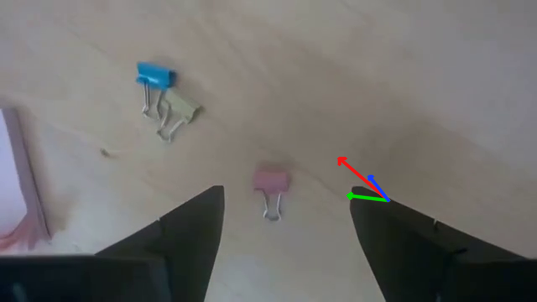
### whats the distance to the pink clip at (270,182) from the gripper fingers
0.7 inches

